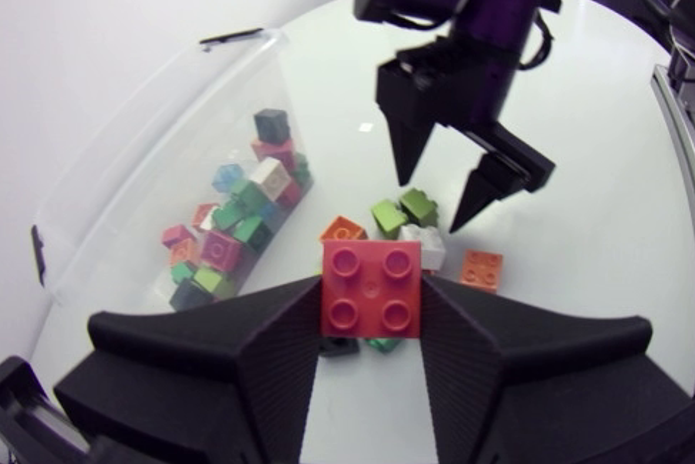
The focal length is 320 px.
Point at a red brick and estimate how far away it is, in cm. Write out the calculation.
Location: (371, 284)
Edges: (368, 339), (373, 240)
Size in the image = sqrt((373 - 368)^2 + (339 - 240)^2) = 99 px
True size: about 3.3 cm
Distance from the camera = focal length * true size / size in the image = 320 * 3.3 / 99 = 10.7 cm
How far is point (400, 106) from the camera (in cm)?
19.2
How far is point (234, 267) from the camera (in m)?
0.289
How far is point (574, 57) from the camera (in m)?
0.426
